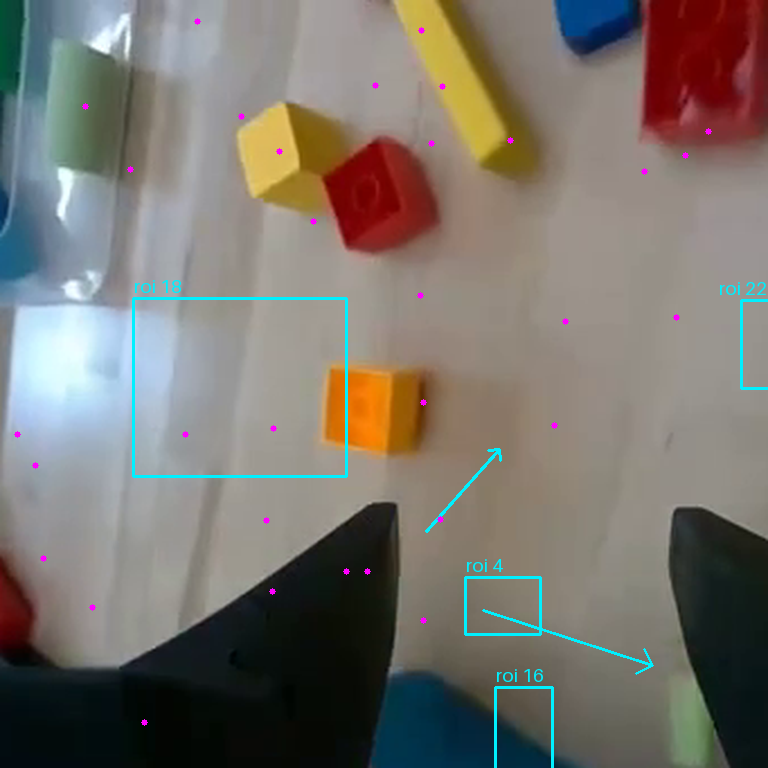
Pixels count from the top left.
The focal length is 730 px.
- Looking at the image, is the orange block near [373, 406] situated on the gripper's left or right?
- To grasp the orange block near [373, 406], the jaws have to slide left.
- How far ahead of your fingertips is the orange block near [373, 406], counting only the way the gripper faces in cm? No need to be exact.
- Along the tool axis, the orange block near [373, 406] sits beyond the tool tip by 16 centimeters.
